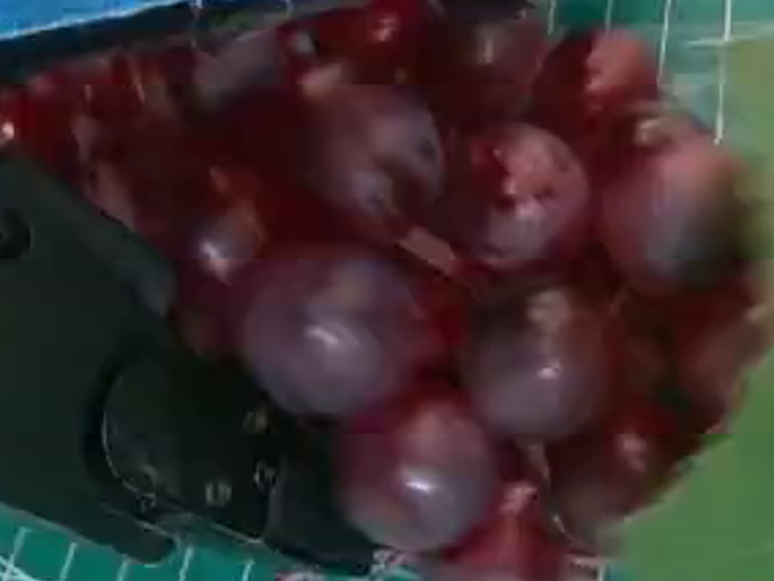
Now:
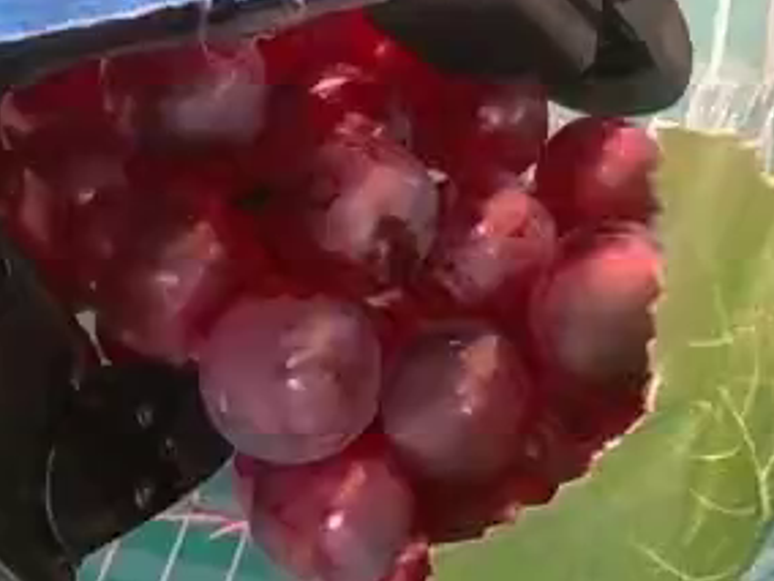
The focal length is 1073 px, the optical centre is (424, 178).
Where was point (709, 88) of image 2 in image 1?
out of view
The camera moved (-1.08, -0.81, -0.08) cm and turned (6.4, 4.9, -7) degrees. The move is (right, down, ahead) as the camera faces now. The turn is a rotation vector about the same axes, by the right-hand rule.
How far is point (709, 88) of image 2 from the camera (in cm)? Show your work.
Match in image 1: out of view, so can't triangulate
Estimated depth ~ 20.8 cm
